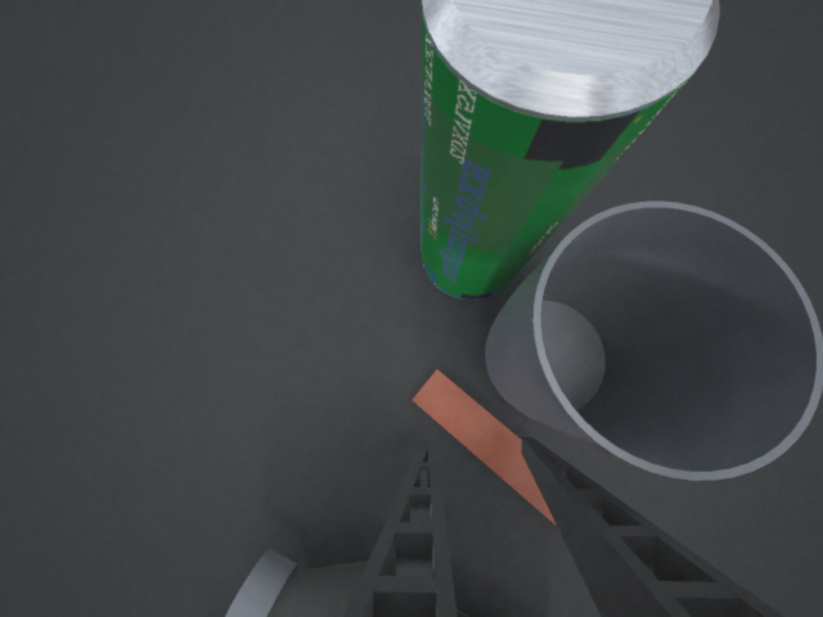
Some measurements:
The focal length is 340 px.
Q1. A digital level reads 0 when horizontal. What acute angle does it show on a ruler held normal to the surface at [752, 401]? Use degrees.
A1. 0

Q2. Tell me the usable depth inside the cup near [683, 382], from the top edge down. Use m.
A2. 0.089

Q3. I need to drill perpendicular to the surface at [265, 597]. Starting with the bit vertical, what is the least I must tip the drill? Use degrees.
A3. 39

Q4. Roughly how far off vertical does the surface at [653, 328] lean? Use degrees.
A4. 3

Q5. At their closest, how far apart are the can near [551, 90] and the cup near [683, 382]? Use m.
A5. 0.005

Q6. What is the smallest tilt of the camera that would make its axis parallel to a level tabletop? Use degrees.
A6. 77

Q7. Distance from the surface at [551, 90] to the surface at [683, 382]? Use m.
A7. 0.118

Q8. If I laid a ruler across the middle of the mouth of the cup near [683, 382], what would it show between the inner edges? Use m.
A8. 0.067

